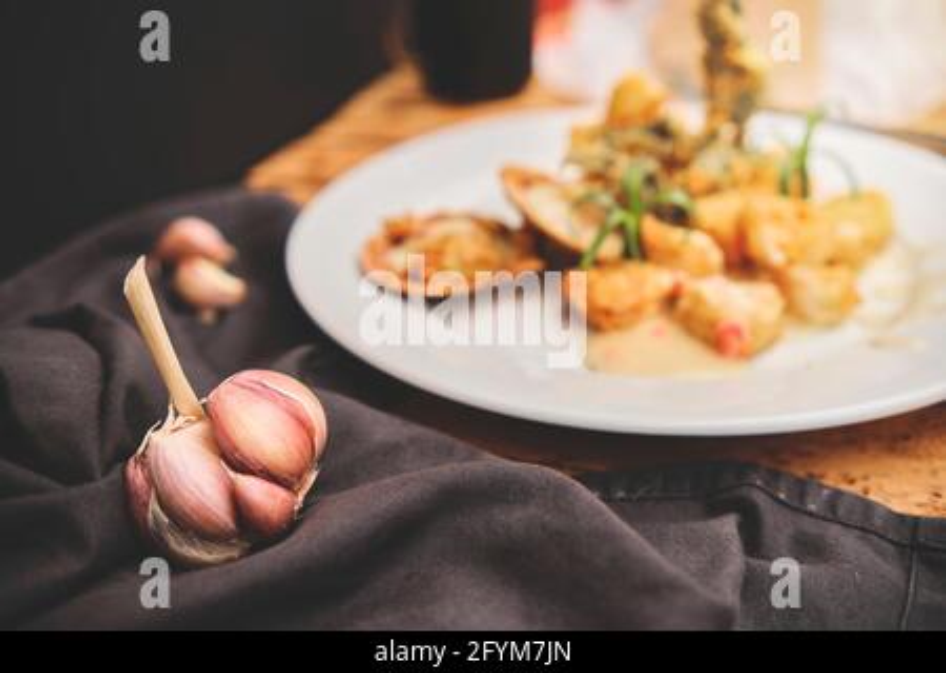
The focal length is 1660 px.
[request] What's the length of the vector from the garlic bulb at (221, 455) to the garlic clove at (268, 427)? Tell me briefly.
[reply] ~1.4 cm
[request] Depth to the garlic clove at (268, 427), please. Tell me briefly.
[reply] Around 42.5 cm.
[request] Let me know the depth of the garlic bulb at (221, 455). Tell me briefly.
[reply] Approximately 42.3 cm.
[request] How far does the camera sit from the point at (566, 192)? Tell me briefly.
[reply] Looks like 57.8 cm.
[request] Looking at this photo, what's the depth of the point at (751, 74)? Tell me briefly.
[reply] Looks like 59.8 cm.
